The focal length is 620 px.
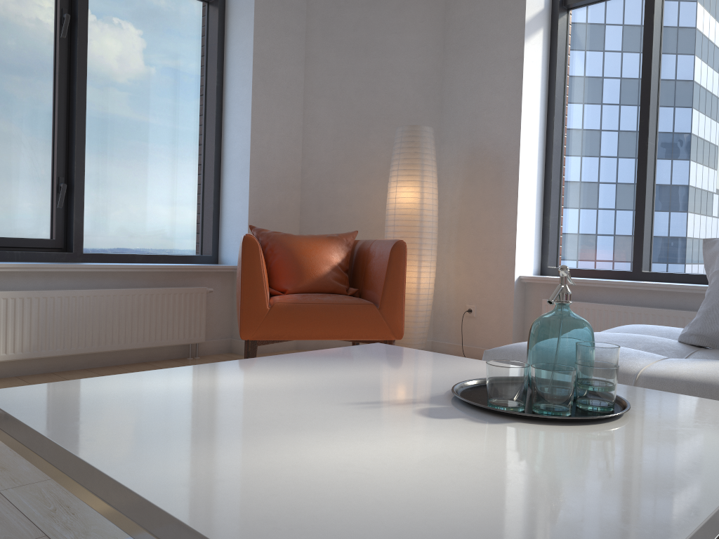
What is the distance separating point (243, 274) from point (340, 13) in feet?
7.63

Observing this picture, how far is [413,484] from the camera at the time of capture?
0.75 m

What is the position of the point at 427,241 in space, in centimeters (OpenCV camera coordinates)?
(44, -18, 400)

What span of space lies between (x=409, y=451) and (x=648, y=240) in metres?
3.50

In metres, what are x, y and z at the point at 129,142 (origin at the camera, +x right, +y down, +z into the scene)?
(-1.49, -0.83, 4.03)

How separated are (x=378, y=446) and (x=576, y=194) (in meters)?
3.75

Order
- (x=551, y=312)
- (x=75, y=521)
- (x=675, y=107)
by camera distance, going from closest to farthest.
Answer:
(x=551, y=312)
(x=75, y=521)
(x=675, y=107)

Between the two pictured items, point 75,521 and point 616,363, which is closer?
point 616,363

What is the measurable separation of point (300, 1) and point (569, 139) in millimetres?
2116

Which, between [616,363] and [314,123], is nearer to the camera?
[616,363]

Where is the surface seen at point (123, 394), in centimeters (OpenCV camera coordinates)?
(-44, 23, 115)

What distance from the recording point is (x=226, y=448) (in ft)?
2.82

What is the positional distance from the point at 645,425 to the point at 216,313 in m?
3.46

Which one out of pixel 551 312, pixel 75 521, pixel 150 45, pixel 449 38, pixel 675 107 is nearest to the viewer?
pixel 551 312

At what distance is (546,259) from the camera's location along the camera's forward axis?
168 inches

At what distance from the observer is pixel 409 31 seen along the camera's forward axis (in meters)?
4.46

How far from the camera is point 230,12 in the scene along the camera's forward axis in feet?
14.2

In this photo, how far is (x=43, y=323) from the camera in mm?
3299

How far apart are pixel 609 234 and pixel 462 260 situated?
973 mm

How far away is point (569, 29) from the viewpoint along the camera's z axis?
430 centimetres

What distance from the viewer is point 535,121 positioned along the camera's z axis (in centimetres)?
417

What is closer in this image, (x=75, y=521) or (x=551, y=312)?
(x=551, y=312)

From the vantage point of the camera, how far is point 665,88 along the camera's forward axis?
3.86 meters
